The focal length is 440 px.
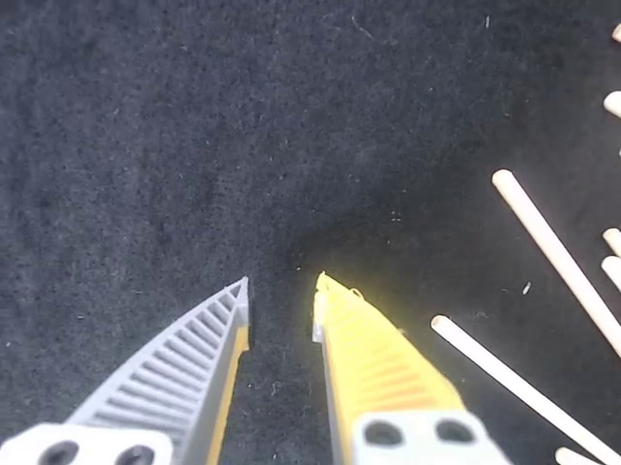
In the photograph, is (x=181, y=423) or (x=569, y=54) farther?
(x=569, y=54)

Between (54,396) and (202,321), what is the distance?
7.5 cm

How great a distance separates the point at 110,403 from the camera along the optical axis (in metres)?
0.079

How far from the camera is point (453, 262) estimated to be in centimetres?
13.6

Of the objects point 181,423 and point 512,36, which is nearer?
point 181,423

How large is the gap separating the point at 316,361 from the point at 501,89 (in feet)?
0.323

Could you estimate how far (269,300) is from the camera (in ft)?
0.451

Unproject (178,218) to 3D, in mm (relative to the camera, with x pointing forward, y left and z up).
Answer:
(131, 36, 2)

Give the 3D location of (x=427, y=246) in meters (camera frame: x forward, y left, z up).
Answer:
(0.135, -0.039, -0.006)

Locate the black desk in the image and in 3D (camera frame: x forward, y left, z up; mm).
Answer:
(195,127), at (125, 29, 28)

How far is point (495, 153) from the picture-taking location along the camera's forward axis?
5.08 inches

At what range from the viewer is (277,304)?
0.452ft

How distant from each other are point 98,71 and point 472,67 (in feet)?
0.339

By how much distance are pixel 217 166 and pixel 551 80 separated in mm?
98

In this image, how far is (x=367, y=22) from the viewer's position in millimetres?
120

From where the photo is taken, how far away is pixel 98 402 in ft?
0.259

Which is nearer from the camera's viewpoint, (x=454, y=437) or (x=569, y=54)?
(x=454, y=437)

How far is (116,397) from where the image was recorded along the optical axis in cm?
8.0
